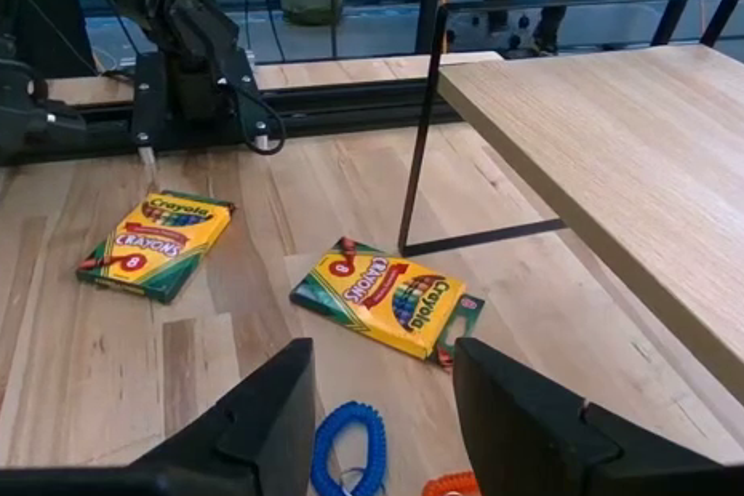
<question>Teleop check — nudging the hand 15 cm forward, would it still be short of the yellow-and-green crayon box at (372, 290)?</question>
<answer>yep</answer>
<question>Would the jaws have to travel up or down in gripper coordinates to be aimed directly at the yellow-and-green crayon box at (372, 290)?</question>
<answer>down</answer>
